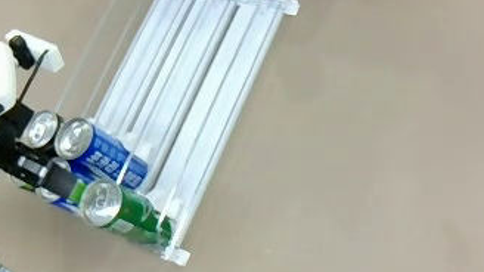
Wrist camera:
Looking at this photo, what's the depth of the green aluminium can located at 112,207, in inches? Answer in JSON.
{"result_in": 21.5}

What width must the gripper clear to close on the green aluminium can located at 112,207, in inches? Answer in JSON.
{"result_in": 1.8}

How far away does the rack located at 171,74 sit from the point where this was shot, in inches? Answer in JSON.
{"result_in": 29.3}

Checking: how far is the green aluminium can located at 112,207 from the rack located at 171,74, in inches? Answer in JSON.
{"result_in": 10.4}

